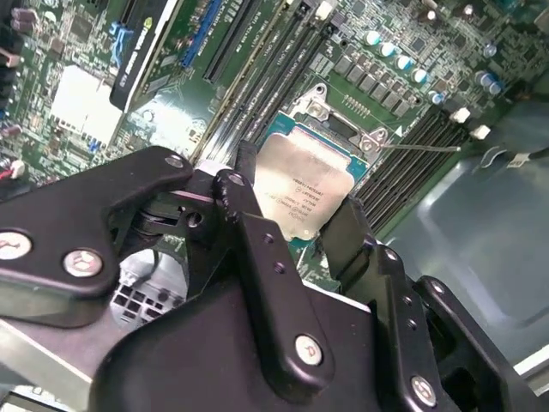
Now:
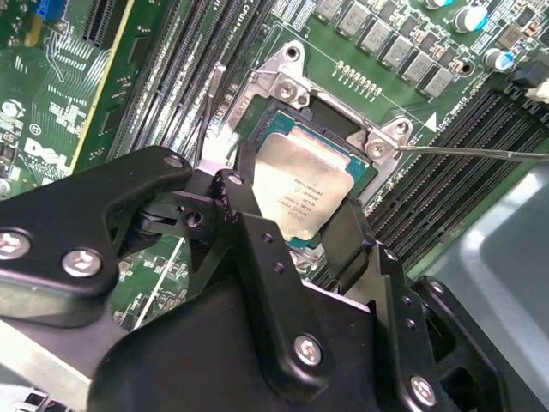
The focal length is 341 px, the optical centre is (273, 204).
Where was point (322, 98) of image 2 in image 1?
[335, 115]
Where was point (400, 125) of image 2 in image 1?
[380, 132]
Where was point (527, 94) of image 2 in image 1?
[449, 117]
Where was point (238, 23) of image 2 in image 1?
[290, 72]
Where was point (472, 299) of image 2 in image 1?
[421, 237]
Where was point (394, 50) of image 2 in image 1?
[377, 90]
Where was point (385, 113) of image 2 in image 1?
[372, 125]
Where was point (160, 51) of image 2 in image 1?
[244, 85]
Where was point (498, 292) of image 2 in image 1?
[435, 231]
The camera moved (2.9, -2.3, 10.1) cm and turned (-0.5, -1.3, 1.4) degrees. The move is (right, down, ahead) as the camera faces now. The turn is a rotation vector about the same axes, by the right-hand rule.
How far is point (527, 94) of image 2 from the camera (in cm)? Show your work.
In image 1: (449, 117)
Lens distortion: small
Corrected for the turn = (449, 117) rotated by (0.5, 1.3, -1.4) degrees = (457, 108)
Disparity in x = 457 − 527 = -70 px
Pixels from centre = 457 − 273 = 184 px
Depth = (focal length × move right − pixels from centre × move ahead) ÷ disparity = (341 × 2.9 − 184 × 10.1) ÷ (-70) = (988.9 − 1858.4) ÷ (-70) = -869.5 ÷ (-70) = 12.4 cm
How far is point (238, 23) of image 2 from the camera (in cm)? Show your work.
In image 1: (290, 72)
Lens distortion: small
Corrected for the turn = (290, 72) rotated by (0.5, 1.3, -1.4) degrees = (295, 68)
Disparity in x = 295 − 238 = 57 px
Pixels from centre = 295 − 273 = 22 px
Depth = (focal length × move right − pixels from centre × move ahead) ÷ disparity = (341 × 2.9 − 22 × 10.1) ÷ 57 = (988.9 − 222.2) ÷ 57 = 766.7 ÷ 57 = 13.5 cm
